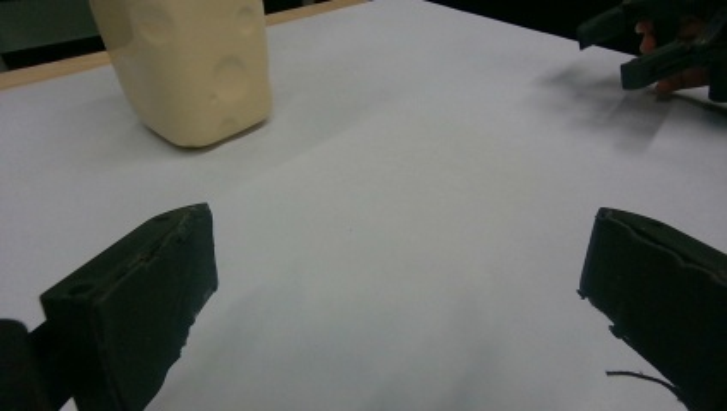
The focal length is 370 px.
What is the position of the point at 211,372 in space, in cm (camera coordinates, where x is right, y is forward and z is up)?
(-6.2, 15.0, -6.8)

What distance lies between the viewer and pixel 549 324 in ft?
0.576

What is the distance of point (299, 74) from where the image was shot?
367 millimetres

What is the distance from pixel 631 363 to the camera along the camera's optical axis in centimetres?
16.3

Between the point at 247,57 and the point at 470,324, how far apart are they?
0.211m

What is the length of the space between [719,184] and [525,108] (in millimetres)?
149

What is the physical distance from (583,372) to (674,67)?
252mm

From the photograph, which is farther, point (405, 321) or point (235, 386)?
point (405, 321)

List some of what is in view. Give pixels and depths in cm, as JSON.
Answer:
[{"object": "cup", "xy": [184, 65], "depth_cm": 21.6}]

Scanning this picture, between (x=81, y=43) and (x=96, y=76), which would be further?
(x=81, y=43)

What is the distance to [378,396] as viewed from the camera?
0.147m

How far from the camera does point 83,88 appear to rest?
0.323 meters

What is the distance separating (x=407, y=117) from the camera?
12.36 inches

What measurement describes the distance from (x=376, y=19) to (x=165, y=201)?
406mm

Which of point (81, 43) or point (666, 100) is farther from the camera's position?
point (81, 43)

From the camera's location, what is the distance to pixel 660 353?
0.069 m

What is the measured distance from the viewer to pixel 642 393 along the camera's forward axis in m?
0.154

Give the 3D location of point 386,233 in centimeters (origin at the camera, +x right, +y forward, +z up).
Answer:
(1.3, 21.3, -1.6)
